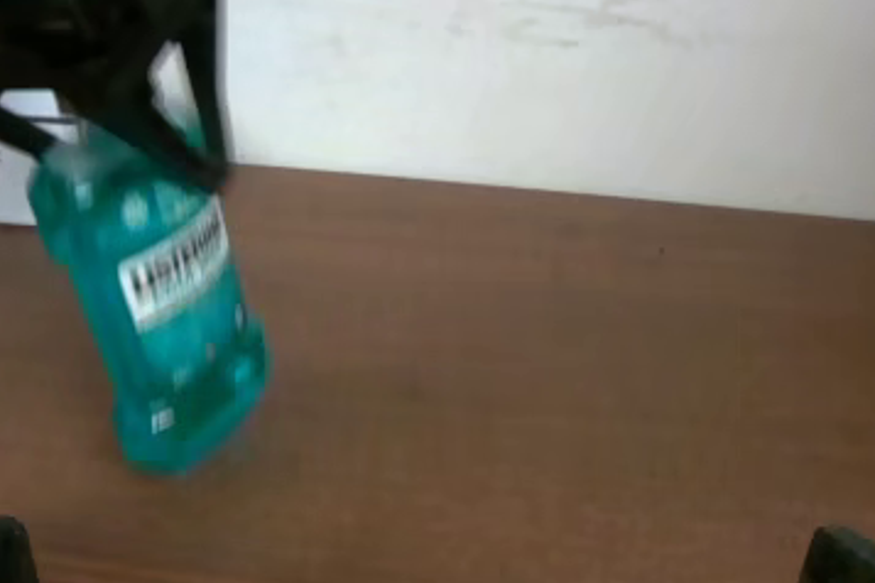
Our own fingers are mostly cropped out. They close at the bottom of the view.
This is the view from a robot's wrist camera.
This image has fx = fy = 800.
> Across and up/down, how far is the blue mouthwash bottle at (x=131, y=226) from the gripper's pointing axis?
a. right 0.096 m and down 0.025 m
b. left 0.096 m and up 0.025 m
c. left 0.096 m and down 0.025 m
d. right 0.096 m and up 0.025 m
c.
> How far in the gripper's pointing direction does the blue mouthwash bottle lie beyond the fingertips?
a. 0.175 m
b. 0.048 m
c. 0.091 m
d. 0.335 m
a.
